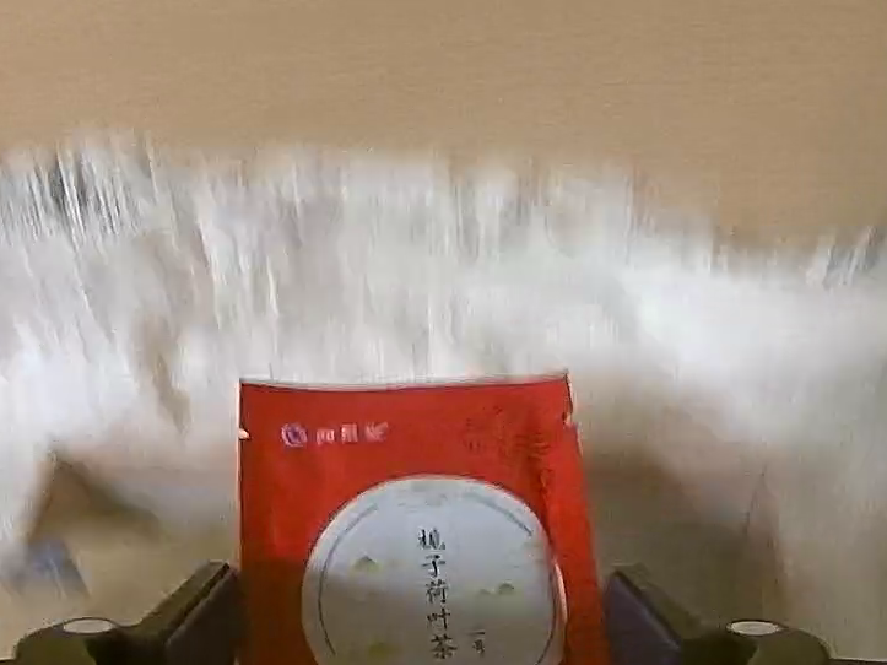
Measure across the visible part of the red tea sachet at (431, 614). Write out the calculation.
Real size ≈ 4.8 cm
Endpoints: (247, 614), (600, 614)
Size in pixels = 600 − 247 = 353 px
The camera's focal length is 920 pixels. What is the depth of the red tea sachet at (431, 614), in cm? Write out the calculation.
Distance = focal length × real size / size in pixels = 920 × 4.8 / 353 = 12.5 cm
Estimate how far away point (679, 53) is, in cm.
23.4
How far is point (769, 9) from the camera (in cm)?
21.8
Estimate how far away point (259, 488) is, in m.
0.130
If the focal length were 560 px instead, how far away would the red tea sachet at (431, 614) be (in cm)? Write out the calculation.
Distance = focal length × real size / size in pixels = 560 × 4.8 / 353 = 7.6 cm
